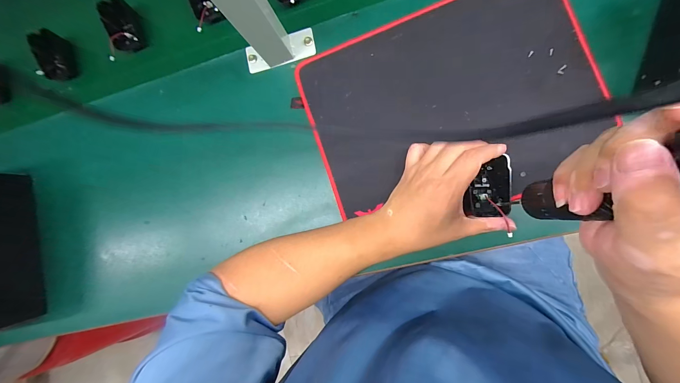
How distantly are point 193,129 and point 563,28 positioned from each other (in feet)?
1.736

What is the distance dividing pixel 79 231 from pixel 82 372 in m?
1.005

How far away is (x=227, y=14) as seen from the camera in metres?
0.289

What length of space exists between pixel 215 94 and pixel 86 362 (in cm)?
117.3

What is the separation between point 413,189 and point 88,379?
1.447 m

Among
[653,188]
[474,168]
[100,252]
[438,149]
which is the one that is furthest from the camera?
[100,252]

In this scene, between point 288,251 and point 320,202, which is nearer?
point 288,251

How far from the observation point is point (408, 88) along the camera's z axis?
38.4 centimetres

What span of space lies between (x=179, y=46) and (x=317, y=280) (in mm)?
455

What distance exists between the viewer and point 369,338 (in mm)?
305

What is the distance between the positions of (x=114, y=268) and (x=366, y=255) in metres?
0.379

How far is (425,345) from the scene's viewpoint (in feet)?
0.914

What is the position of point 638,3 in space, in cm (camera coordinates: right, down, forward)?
(34.1, -21.5, 32.8)

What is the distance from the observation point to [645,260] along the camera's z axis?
14.5 centimetres

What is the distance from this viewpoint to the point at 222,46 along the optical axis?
21.37 inches

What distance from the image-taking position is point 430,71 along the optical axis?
1.240 ft

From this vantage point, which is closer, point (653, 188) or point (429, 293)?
point (653, 188)

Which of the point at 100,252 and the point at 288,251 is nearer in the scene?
the point at 288,251

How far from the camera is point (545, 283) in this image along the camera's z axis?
1.473 ft

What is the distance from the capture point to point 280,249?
0.337m

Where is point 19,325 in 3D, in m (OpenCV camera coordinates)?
(-0.448, 0.187, 0.401)

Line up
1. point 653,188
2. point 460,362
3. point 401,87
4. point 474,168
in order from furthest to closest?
point 401,87, point 474,168, point 460,362, point 653,188

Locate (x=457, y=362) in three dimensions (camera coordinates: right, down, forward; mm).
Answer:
(106, 153, 258)
